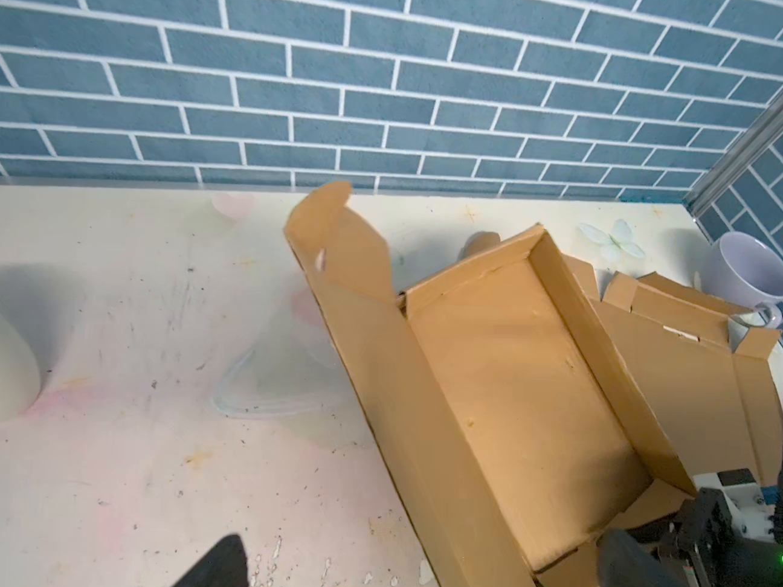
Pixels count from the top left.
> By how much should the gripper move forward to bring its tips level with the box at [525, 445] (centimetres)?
about 22.5 centimeters
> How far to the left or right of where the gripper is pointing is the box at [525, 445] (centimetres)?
10.3 centimeters to the right
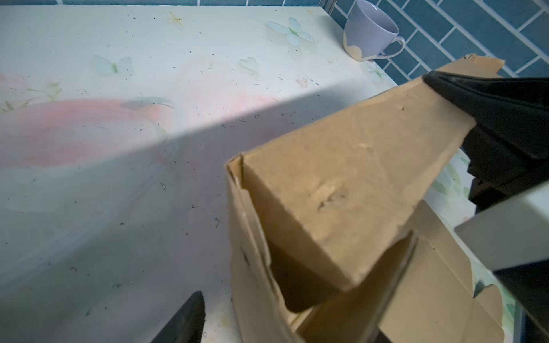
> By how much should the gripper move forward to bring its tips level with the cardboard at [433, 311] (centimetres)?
about 8.4 centimeters
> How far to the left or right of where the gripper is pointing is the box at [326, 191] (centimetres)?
2.1 centimeters to the right
